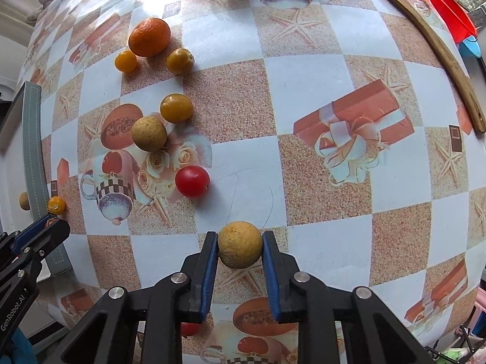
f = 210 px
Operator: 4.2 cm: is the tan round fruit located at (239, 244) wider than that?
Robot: no
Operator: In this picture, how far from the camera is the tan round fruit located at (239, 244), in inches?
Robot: 4.1 in
